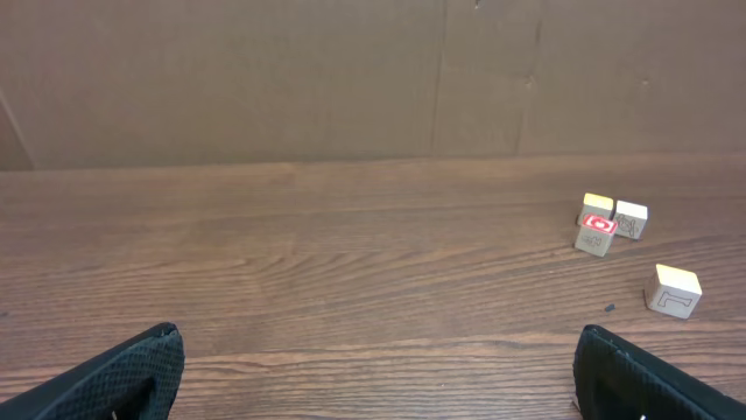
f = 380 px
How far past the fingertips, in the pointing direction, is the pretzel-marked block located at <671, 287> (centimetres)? 18.5 cm
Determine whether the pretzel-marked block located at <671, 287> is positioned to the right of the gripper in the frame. Yes
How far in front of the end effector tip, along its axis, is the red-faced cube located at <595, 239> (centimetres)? 27.1 cm
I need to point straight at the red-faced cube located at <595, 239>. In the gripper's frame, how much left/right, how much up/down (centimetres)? 23.1 cm right and 12.9 cm down
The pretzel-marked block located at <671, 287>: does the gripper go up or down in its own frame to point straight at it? Down
